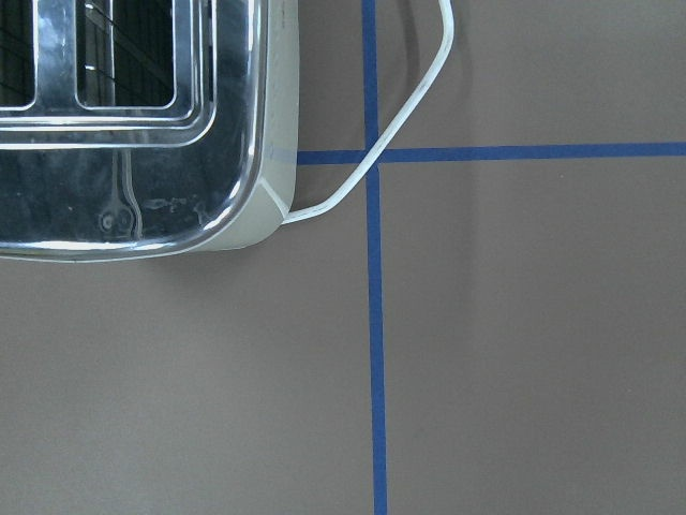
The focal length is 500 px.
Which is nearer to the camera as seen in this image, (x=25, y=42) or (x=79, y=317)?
(x=25, y=42)

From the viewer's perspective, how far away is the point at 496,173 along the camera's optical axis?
36.6cm

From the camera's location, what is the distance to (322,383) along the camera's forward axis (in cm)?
37.3

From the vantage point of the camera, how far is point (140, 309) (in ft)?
1.21

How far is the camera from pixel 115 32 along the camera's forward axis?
0.724 ft

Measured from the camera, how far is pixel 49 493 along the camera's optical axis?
14.80 inches

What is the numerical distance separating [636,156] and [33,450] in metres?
0.50

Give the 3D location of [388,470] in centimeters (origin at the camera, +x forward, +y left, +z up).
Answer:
(37.8, -3.4, -16.0)

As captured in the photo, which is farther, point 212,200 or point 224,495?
point 224,495

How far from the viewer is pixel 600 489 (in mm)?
380

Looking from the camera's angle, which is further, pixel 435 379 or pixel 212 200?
pixel 435 379

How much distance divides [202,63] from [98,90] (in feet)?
0.17

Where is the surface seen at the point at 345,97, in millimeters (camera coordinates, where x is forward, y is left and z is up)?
(362, -2, 118)

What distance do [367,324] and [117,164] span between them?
0.23m

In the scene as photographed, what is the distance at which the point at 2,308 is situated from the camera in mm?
368

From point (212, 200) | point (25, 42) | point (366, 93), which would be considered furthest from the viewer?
point (366, 93)

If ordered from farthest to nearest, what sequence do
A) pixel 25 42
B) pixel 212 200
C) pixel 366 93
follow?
pixel 366 93
pixel 25 42
pixel 212 200

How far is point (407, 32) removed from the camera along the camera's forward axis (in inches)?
14.18

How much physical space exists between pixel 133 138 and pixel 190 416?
25.3 centimetres

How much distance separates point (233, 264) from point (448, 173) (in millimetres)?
173

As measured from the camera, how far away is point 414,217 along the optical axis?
1.206 feet

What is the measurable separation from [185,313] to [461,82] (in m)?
0.27

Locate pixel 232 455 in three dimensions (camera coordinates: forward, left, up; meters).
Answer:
(0.376, 0.084, -0.148)
